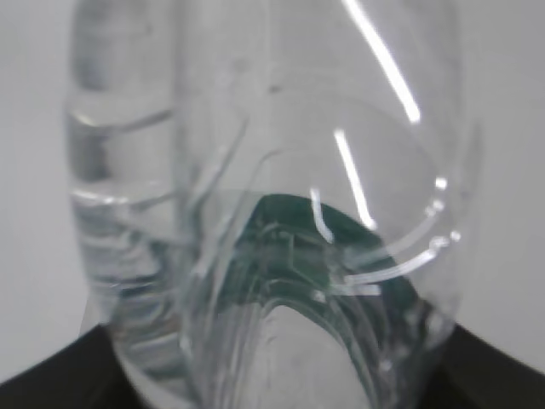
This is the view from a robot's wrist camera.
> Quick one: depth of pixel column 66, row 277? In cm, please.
It's about 45.1 centimeters away.
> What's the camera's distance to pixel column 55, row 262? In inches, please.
Roughly 17.2 inches.
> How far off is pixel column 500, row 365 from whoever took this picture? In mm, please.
Looks like 70 millimeters.
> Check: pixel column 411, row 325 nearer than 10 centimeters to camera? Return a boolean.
True
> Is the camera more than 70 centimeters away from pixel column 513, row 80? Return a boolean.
False
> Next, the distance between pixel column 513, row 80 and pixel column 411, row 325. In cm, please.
Best guess: 30.2 centimeters.
